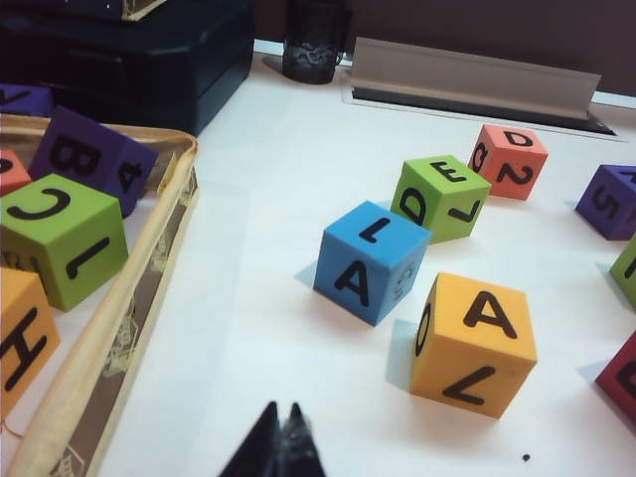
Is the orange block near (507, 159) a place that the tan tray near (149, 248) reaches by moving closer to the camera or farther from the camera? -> farther
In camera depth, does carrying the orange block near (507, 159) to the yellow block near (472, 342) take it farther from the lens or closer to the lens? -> closer
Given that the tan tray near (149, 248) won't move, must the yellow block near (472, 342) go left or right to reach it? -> left
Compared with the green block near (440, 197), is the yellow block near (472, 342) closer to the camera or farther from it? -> closer
